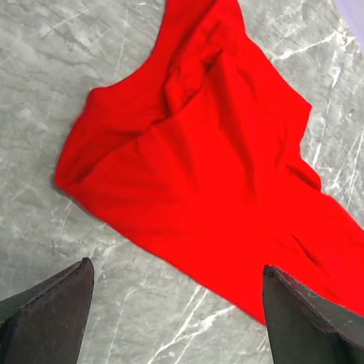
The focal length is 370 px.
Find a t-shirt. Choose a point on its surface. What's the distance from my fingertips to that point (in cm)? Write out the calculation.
Where the fingertips would meet: pixel (176, 271), depth ≈ 14.9 cm
T-shirt: pixel (212, 180), depth ≈ 37.3 cm
Ahead = object depth - fingertip depth = 37.3 - 14.9 = 22.4 cm
Right of the fingertips ≈ 2.7 cm
Down from the fingertips ≈ -6.6 cm
Total distance = √(ahead² + right² + down²) = √(22.4² + 2.7² + (-6.6)²) = 23.5 cm
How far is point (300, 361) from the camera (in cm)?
9.8
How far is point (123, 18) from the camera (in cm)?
31.1
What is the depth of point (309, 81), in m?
0.470
